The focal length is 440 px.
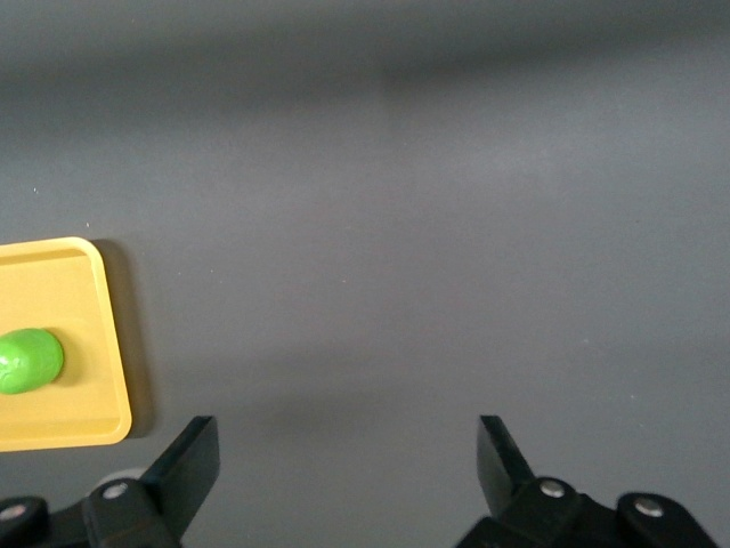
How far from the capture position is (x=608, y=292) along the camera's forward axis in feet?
1.650

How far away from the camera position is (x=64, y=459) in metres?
0.598

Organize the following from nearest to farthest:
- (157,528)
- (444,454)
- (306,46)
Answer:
(157,528)
(306,46)
(444,454)

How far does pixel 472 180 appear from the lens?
501 mm

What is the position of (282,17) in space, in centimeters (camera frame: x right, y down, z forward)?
(-9.8, -29.4, 49.9)

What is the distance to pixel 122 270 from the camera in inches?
21.85

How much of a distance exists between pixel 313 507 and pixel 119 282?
15.04 inches

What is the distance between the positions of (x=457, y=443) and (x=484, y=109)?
15.61 inches

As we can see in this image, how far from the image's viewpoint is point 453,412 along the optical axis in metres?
0.538

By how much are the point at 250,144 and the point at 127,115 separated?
6.21 inches

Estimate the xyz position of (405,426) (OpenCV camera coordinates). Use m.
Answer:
(0.047, 0.186, 0.546)

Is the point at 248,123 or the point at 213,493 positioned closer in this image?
the point at 248,123

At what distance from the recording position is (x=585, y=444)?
1.732ft

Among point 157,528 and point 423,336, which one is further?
point 423,336

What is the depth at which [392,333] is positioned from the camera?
1.747 ft

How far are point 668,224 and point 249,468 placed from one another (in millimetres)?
586

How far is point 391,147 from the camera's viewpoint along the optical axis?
0.505 m

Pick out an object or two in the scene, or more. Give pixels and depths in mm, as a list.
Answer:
- tray (108, 365): 570 mm
- apple (29, 360): 518 mm
